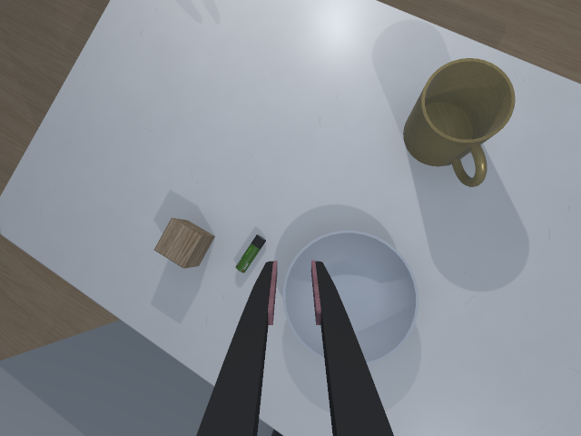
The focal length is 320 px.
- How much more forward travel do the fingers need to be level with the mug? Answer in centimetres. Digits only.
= 28.8
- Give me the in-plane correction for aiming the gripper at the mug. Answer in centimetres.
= 19.9 to the right, 3.6 up
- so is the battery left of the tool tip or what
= Yes
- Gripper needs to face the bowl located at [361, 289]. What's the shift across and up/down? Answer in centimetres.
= 8.2 to the right, 15.8 down
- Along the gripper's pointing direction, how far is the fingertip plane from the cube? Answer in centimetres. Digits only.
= 22.2
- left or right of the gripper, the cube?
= left
